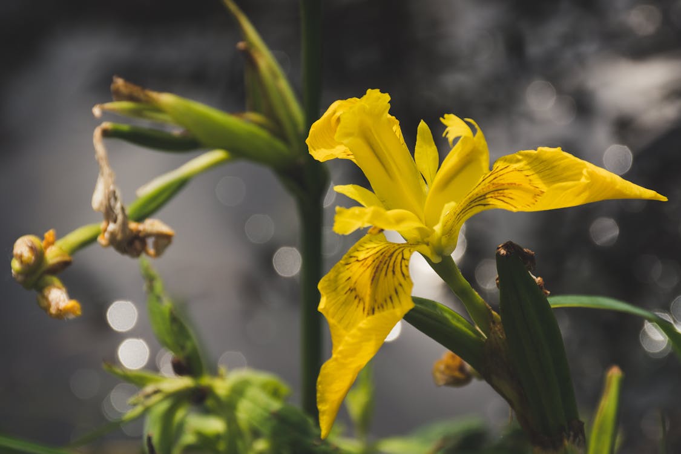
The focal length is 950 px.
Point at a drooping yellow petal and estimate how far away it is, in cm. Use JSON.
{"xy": [538, 189], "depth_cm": 26.8}
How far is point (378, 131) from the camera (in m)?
0.277
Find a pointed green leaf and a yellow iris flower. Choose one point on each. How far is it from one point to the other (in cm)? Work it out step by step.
Pointed green leaf: at (212, 126), depth ≈ 34.7 cm
Yellow iris flower: at (421, 218), depth ≈ 28.6 cm
Offset across the image ≈ 7.9 cm
Depth offset = 34.7 - 28.6 = 6.1 cm
Total distance = √(offset across the image² + depth offset²) = √(7.9² + 6.1²) = 10.0 cm
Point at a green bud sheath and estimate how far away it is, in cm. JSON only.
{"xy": [537, 352], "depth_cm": 25.4}
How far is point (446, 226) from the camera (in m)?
0.271
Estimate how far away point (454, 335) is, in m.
0.261
